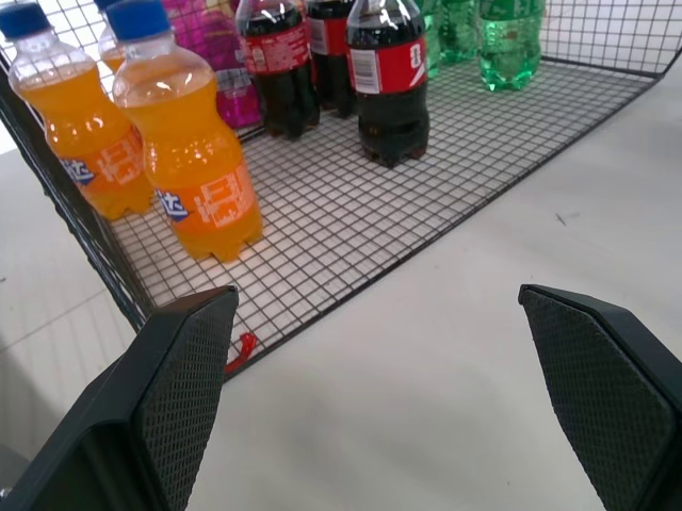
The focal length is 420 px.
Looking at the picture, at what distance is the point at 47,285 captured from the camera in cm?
31.5

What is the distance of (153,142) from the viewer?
0.242 meters

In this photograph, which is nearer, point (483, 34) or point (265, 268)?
point (265, 268)

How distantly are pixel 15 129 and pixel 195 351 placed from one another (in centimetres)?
13.7

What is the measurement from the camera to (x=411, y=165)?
354 mm

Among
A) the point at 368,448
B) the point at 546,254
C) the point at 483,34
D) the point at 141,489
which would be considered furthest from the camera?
the point at 483,34

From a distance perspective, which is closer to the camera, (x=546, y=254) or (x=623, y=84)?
(x=546, y=254)

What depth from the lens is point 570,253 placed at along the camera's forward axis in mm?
246

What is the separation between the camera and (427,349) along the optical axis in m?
0.214

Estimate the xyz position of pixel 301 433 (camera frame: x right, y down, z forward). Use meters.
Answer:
(-0.018, 0.080, 0.191)

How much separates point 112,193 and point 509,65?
384mm

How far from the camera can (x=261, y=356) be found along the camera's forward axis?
228mm

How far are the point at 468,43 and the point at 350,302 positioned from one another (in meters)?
0.389

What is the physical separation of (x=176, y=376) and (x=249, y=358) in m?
0.166

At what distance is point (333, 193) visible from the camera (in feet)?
1.126

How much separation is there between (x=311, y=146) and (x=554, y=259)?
0.819 ft

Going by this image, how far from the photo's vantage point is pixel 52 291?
1.018 feet

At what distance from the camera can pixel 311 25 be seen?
374mm

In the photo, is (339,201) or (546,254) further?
(339,201)

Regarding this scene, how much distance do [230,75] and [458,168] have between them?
0.269m

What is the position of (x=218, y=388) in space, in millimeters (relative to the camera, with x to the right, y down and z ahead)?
(-26, 28, 90)

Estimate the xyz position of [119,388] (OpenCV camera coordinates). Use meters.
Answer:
(-0.033, 0.019, 0.062)

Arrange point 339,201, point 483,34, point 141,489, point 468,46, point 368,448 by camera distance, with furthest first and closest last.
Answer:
point 468,46 → point 483,34 → point 339,201 → point 368,448 → point 141,489
